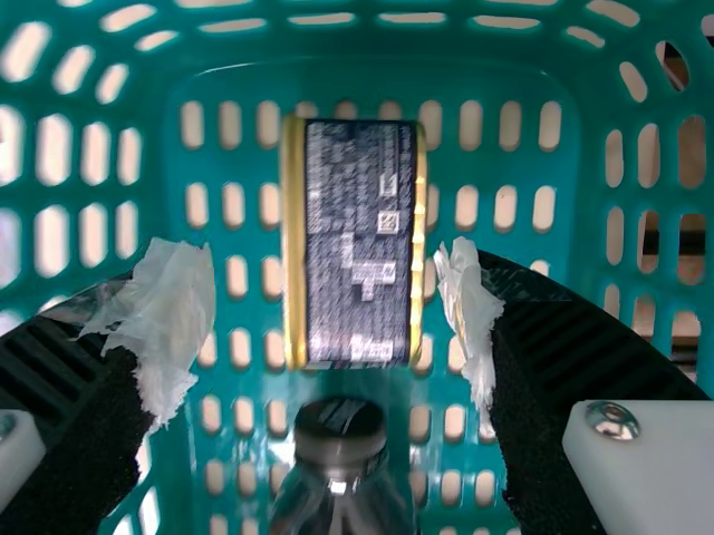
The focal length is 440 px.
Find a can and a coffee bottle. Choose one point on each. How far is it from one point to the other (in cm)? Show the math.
Can: at (355, 246), depth ≈ 15.5 cm
Coffee bottle: at (340, 480), depth ≈ 17.3 cm
Gap across the image ≈ 9.3 cm
Depth gap = 17.3 - 15.5 = 1.8 cm
Distance = √(gap across the image² + depth gap²) = √(9.3² + 1.8²) = 9.5 cm
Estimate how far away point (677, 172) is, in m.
0.147
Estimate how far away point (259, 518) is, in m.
0.239
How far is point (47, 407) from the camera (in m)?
0.074
